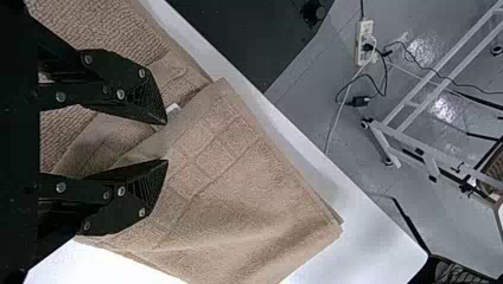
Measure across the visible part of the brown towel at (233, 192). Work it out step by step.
Actual size ≈ 17.2 cm
Edges: (147, 263), (281, 154)
Size in the image = √((281 - 147)² + (263 - 154)²) = 173 px
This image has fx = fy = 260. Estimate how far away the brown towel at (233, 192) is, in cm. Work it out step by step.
Depth = focal length · actual size / size in the image = 260 · 17.2 / 173 = 25.8 cm
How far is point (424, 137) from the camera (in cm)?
189.4
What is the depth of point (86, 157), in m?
0.190
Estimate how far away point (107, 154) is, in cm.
19.5
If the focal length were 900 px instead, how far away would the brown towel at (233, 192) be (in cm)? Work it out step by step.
Depth = focal length · actual size / size in the image = 900 · 17.2 / 173 = 89.5 cm
